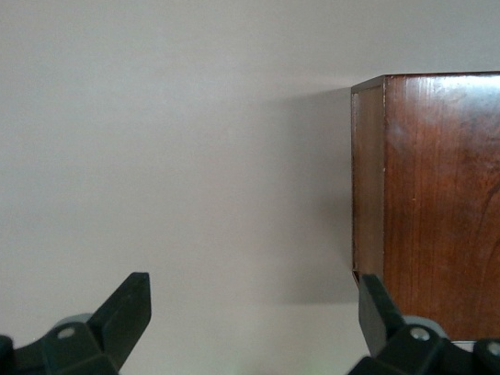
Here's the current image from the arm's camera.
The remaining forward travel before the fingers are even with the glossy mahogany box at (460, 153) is 27 cm.
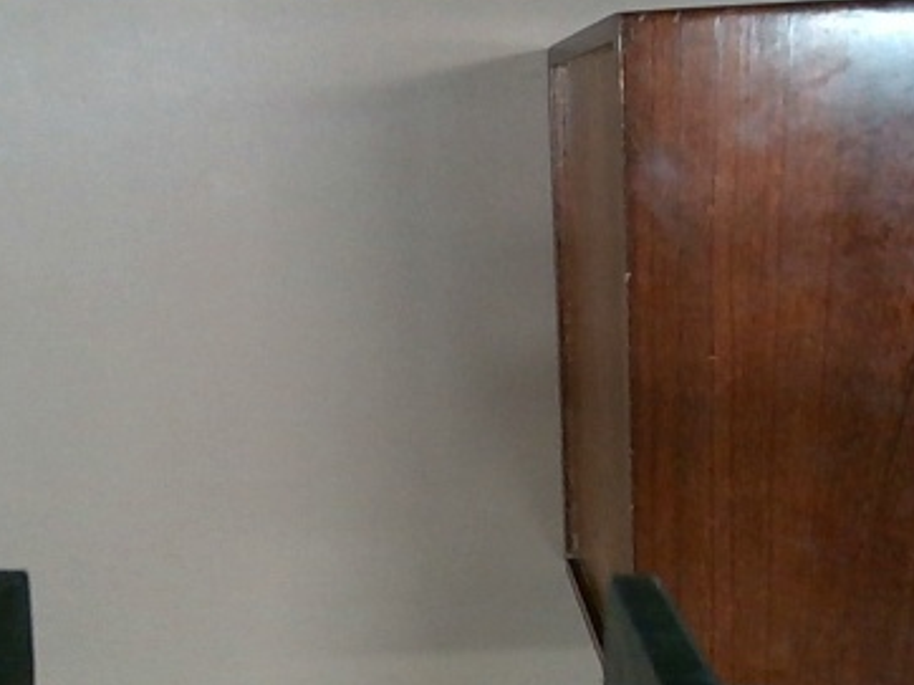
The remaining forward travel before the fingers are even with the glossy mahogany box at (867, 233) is 26 cm.
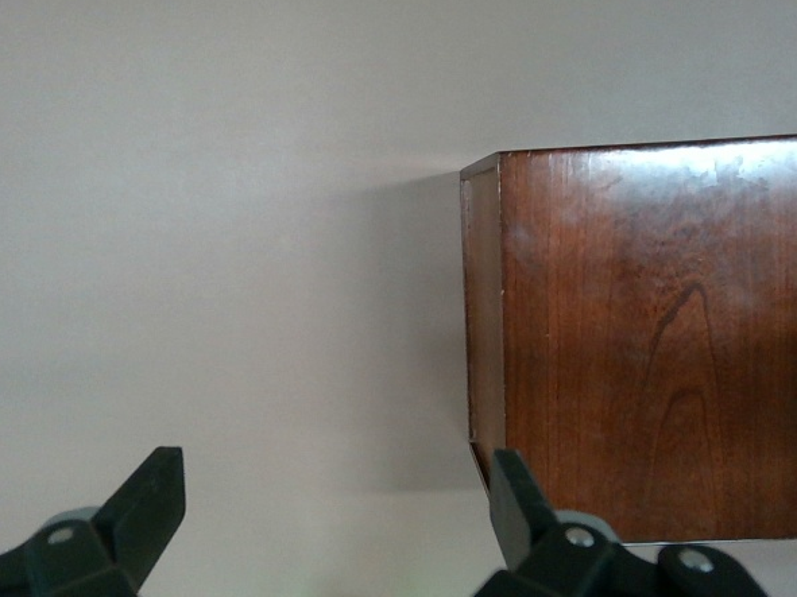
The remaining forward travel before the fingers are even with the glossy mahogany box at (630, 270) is 26 cm.
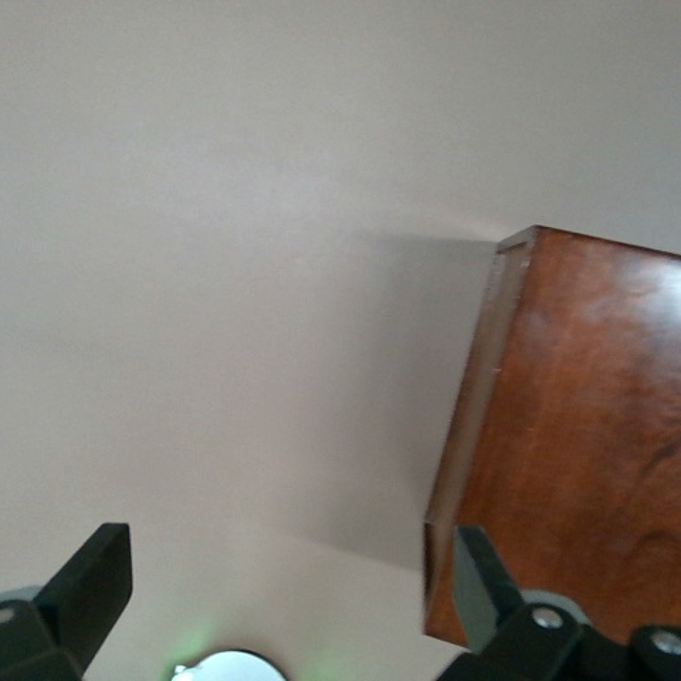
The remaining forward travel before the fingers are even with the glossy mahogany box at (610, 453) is 25 cm.
